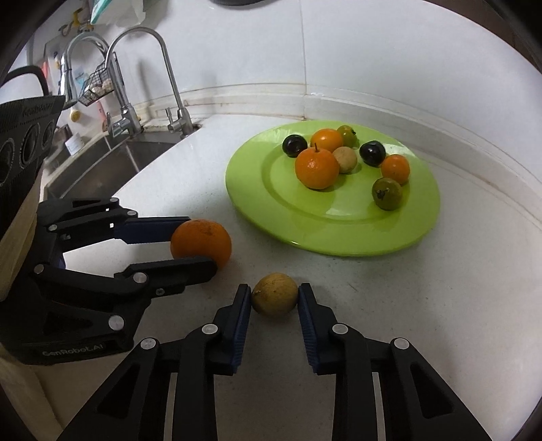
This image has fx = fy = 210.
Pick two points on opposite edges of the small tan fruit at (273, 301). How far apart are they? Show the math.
True span ≈ 2.6 cm
Edges: (272, 318), (277, 272)
Apparent span = sqrt((277 - 272)^2 + (318 - 272)^2) = 46 px
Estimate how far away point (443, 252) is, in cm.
13.7
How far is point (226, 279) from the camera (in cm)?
14.4
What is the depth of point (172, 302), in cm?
13.5
